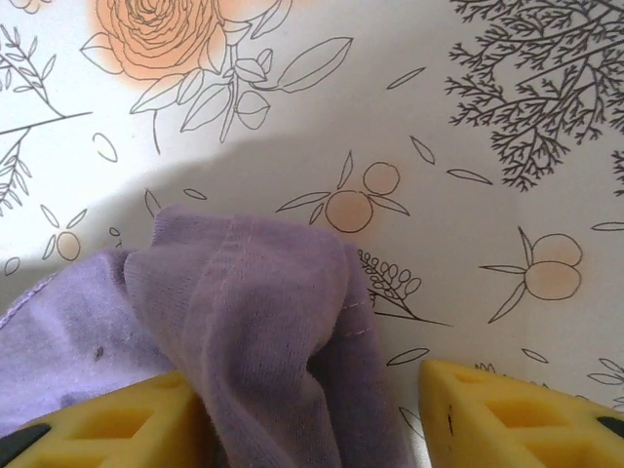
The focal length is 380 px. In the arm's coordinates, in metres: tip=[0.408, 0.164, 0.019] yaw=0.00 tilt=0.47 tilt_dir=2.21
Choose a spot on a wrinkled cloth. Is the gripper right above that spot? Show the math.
Wrinkled cloth: pixel (252, 304)
Spot straight below the gripper: (319, 378)
Offset right in the image ≈ -0.007 m
Offset up in the image ≈ 0.024 m
Image right, in the arm's axes = (cos(yaw), sin(yaw)) = (cos(0.00), sin(0.00)) = (1.000, 0.000)
Image up, in the arm's axes = (-sin(yaw), cos(yaw)) = (0.000, 1.000)
Move = offset right * image right + offset up * image up = -0.007 * (1.000, 0.000) + 0.024 * (0.000, 1.000) = (-0.007, 0.024) m
Target = tip + move = (0.408, 0.164) + (-0.007, 0.024) = (0.401, 0.188) m
Length of the move = sqrt((-0.007)^2 + 0.024^2) = 0.025 m
Lined up (within 0.02 m)? 0.025 >= 0.02, so no
